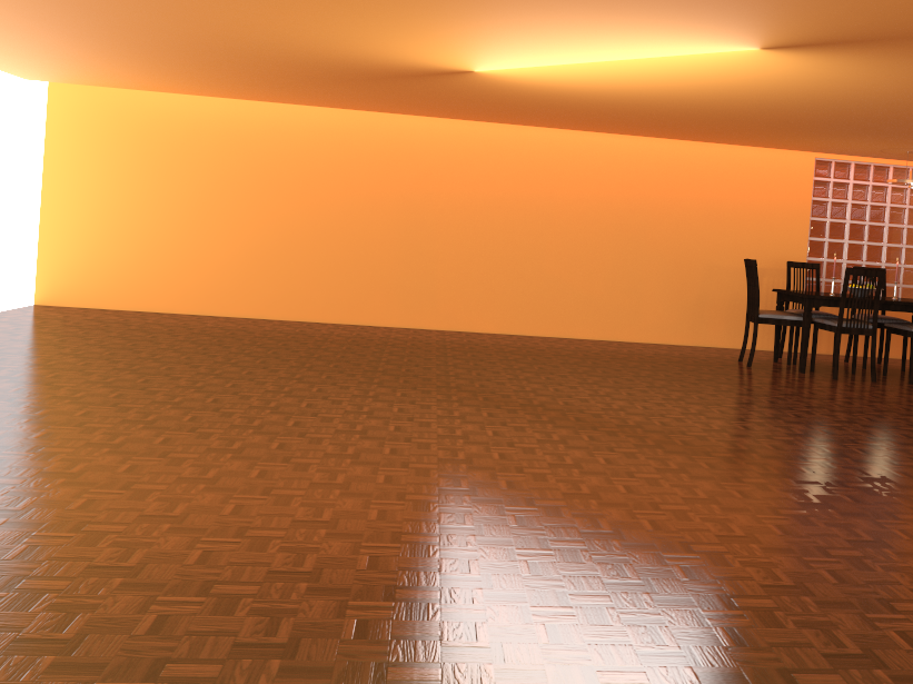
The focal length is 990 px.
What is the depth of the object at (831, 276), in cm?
745.5
